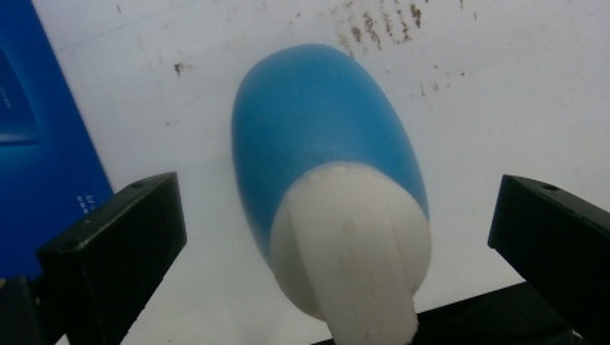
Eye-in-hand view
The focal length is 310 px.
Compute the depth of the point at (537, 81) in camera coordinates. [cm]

Depth: 23.7 cm.

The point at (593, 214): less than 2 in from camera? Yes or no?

no

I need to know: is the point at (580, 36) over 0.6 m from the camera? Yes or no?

no

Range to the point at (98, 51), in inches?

The camera is 9.1 in from the point at (98, 51).

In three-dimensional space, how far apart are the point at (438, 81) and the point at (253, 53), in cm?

14.1 cm or so.

